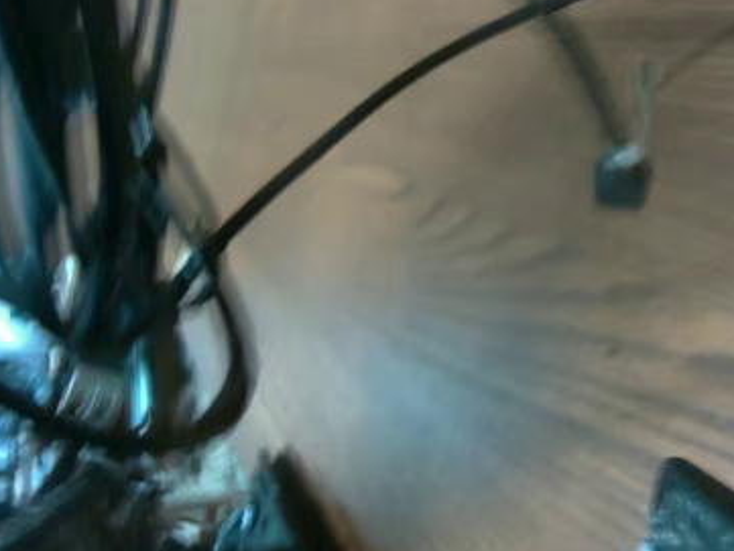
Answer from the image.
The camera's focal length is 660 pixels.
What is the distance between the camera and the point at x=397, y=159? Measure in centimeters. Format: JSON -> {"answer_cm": 38.9}
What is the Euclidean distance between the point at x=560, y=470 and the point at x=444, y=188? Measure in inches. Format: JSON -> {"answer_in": 6.1}
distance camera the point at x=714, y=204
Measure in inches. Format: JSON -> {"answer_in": 7.9}
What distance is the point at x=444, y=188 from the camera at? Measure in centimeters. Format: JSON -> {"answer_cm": 33.8}
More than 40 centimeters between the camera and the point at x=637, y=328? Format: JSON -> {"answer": false}
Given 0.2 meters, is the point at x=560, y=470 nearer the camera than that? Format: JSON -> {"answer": false}
